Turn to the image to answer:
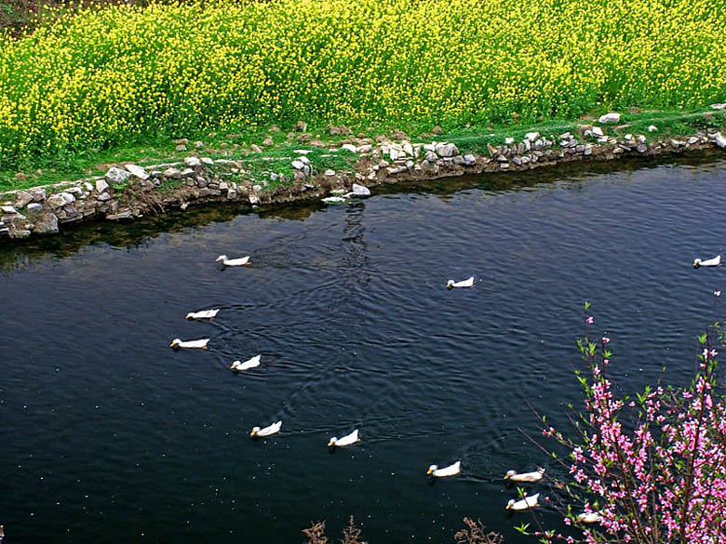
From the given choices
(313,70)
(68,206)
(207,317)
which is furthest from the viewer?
(313,70)

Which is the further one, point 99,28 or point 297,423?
point 99,28

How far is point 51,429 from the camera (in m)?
17.4

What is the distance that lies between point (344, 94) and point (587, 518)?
2144 centimetres

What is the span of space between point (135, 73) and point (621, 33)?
2078cm

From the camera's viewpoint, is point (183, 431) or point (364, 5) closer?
point (183, 431)

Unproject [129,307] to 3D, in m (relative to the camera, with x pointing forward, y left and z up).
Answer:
(21.88, 5.44, -0.83)

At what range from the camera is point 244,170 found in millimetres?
28844

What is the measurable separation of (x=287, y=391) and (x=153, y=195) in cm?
1094

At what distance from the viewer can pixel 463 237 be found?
26.1 meters

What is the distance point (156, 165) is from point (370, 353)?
11.2m

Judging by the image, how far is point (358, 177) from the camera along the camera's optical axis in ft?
97.7

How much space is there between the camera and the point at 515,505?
50.5ft

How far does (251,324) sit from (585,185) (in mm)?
14150

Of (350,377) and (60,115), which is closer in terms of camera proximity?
(350,377)

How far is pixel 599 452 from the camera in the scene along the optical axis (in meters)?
10.4

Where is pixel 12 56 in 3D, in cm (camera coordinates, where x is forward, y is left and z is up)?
(3150, 1178, 726)

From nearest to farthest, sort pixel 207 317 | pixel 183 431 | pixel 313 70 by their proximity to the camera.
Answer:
pixel 183 431 < pixel 207 317 < pixel 313 70

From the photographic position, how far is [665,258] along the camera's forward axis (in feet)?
81.0

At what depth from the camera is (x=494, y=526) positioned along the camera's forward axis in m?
15.1

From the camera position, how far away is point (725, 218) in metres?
27.8

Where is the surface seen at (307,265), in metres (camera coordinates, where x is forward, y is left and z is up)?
(24.11, 1.42, 0.17)

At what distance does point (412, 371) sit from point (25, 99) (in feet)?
54.1
